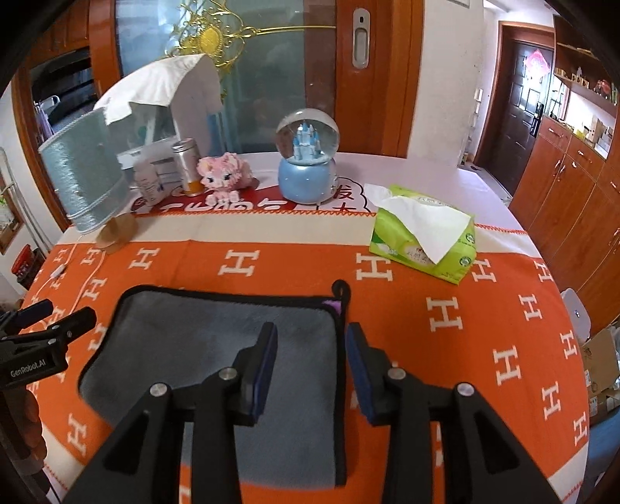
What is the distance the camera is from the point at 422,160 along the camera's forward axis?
531mm

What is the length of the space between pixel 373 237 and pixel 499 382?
9.50 inches

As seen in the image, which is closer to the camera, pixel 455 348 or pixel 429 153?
pixel 455 348

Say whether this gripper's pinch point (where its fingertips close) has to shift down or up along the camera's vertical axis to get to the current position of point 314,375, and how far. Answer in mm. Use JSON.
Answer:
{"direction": "down", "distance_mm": 58}

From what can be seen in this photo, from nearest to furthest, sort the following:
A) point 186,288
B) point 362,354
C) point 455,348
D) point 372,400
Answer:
point 372,400, point 362,354, point 455,348, point 186,288

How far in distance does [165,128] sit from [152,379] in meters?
0.474

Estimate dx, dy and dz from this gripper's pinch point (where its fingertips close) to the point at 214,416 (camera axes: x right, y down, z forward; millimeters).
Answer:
(-30, 9, -72)

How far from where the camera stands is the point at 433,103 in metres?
0.410

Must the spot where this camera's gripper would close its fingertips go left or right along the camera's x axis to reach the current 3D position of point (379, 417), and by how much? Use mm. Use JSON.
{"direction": "right", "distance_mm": 21}

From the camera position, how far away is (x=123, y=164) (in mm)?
393

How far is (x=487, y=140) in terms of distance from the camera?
203.7 cm

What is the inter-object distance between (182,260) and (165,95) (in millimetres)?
317

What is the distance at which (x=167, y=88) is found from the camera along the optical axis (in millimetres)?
283

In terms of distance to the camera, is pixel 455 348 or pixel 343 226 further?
pixel 343 226

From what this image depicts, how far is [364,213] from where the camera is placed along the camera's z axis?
0.367 metres

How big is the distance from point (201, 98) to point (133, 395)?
1.870 feet

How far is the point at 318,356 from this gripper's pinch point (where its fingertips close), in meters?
0.087

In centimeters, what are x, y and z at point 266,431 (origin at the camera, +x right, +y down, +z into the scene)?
(-3.7, 13.6, 15.9)

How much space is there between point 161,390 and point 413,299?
0.867ft

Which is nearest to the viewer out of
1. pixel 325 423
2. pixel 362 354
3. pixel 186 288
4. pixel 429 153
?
pixel 362 354

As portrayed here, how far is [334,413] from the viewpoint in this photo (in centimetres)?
16.7

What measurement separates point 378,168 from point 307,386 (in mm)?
462

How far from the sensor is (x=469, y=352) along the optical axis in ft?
0.692

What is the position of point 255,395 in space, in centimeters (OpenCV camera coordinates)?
(-1.9, 4.3, 7.0)

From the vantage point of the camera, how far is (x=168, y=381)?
18.7cm

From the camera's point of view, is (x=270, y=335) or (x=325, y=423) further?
(x=325, y=423)

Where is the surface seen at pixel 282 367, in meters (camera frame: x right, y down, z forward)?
(-0.026, 0.091, 0.200)
